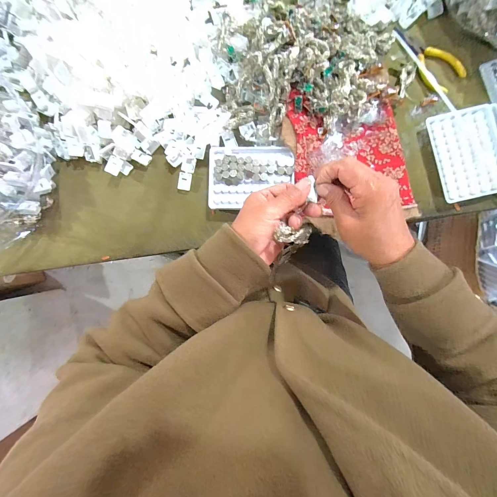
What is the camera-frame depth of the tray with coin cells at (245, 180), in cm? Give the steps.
Edge pixels: (208, 178), (294, 178)
Actual span parallel to the image plane ≈ 13.4 cm
Span in the image = 294 - 208 = 86 px
Focal length ≈ 250 px
Depth = focal length × actual span / span in the image = 250 × 13.4 / 86 = 39.0 cm
